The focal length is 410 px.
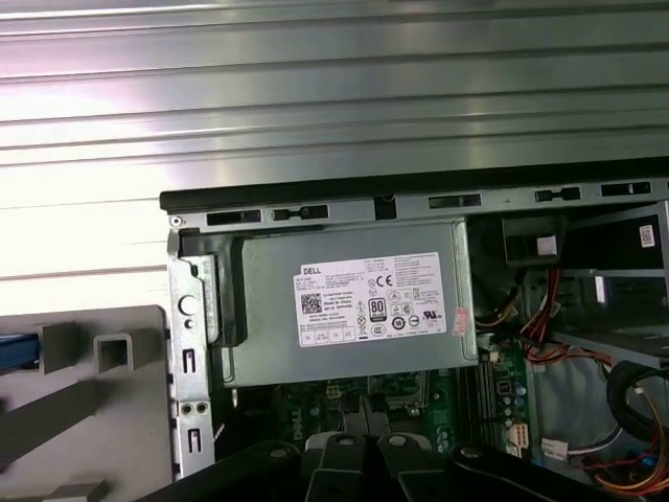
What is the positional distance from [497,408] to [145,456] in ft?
1.001

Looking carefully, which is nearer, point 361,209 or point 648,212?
point 361,209

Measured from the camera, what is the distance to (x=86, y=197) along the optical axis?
0.370 meters

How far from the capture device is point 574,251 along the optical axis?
303 mm

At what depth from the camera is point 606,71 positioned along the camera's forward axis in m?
0.389

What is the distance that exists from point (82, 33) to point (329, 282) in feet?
1.167

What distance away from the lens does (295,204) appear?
0.206m

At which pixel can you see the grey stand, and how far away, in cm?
[85,387], 34.6 cm

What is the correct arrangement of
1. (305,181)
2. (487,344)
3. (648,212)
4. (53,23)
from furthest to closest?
(53,23) > (487,344) > (648,212) > (305,181)

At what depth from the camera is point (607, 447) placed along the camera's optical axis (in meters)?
0.361

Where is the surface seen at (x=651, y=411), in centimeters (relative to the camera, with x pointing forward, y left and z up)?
(31.0, -24.0, -11.8)

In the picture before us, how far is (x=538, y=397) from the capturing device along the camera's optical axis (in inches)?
14.48

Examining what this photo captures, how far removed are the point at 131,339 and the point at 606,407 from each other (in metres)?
0.413

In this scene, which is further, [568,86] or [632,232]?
[568,86]

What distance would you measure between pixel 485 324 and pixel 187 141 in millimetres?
301

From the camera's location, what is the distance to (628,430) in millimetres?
323

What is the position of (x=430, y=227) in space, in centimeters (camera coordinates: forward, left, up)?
(21.8, -5.0, 1.5)

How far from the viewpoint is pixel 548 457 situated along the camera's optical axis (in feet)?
1.180
